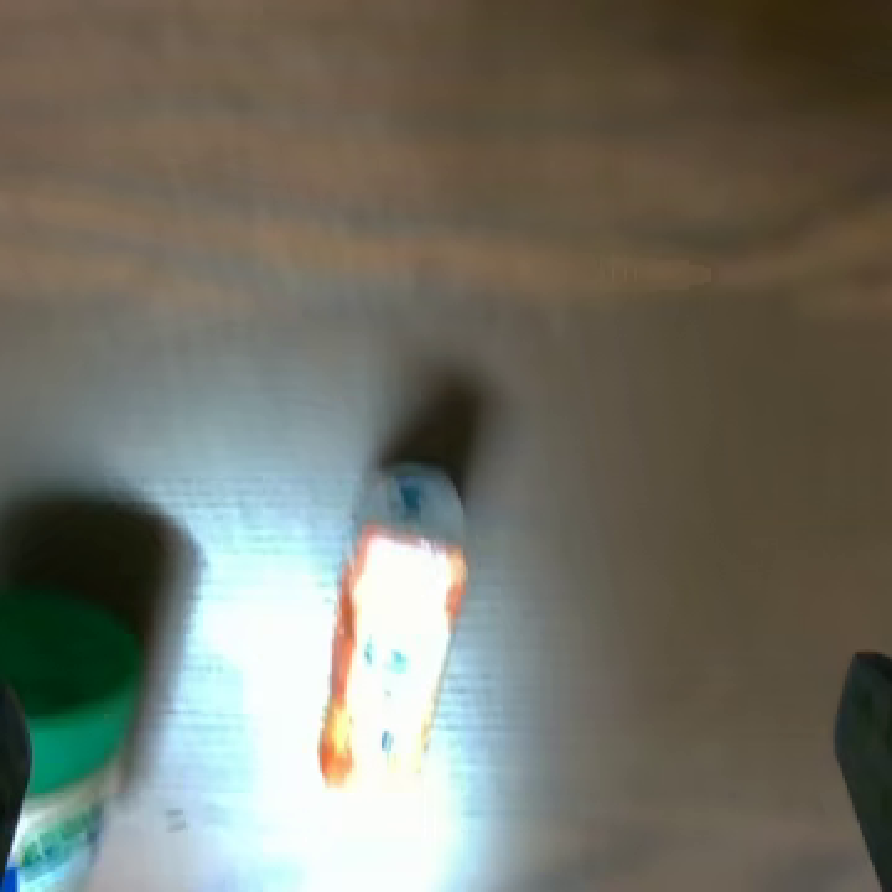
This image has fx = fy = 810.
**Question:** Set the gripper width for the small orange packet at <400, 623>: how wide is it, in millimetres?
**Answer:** 30 mm

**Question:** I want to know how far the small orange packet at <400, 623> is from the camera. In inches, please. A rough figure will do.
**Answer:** 8 in

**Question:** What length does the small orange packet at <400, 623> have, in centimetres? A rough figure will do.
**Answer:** 9 cm

